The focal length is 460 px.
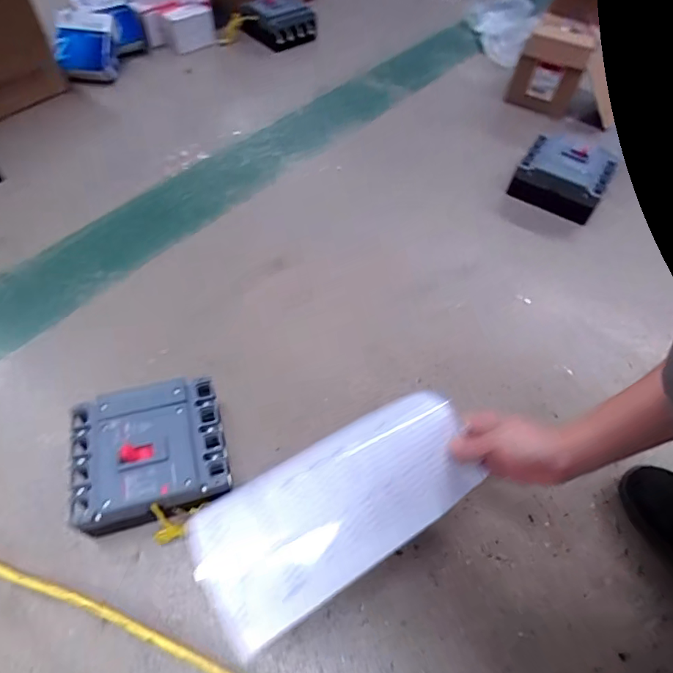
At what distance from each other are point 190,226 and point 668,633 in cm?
88.7

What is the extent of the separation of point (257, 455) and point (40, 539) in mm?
255

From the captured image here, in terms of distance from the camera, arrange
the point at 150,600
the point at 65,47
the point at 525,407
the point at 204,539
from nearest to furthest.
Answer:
the point at 204,539, the point at 150,600, the point at 525,407, the point at 65,47

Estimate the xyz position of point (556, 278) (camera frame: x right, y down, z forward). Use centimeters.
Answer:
(37.8, -9.9, 79.6)

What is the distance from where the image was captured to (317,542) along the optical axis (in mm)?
450

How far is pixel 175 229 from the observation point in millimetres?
848

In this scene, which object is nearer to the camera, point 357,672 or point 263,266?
point 357,672

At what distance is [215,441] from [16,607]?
0.840ft

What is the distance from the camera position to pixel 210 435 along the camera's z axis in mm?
555

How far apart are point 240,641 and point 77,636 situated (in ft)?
0.640

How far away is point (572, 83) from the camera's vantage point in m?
1.058

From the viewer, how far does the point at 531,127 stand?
1.112 metres

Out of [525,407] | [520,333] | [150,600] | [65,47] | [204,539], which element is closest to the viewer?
[204,539]

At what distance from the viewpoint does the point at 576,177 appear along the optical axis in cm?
86.2

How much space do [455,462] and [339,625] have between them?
21.4cm

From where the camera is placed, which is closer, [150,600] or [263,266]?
[150,600]

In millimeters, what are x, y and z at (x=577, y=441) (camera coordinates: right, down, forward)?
(236, 103, 454)

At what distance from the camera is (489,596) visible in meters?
0.517

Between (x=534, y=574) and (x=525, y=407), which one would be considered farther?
(x=525, y=407)

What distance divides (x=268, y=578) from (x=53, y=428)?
359 millimetres

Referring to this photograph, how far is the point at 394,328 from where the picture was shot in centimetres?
73.6

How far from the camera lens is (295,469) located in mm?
500

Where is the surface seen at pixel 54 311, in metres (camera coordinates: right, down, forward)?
(-0.434, -0.038, 0.712)
